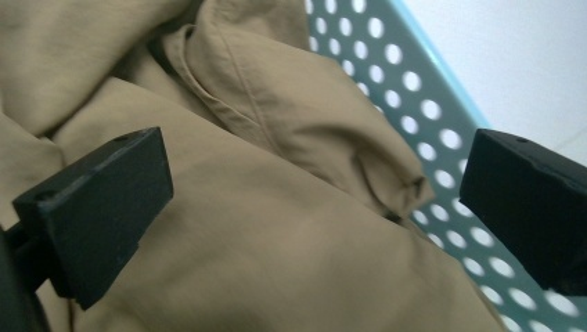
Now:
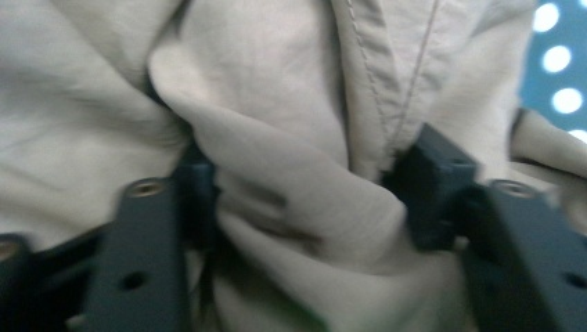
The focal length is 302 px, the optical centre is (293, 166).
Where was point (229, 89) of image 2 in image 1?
hidden
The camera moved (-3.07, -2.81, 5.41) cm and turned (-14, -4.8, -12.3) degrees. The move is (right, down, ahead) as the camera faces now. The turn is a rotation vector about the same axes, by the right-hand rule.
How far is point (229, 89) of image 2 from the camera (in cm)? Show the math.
Match in image 1: hidden, so can't triangulate
Depth by eye: about 8.3 cm
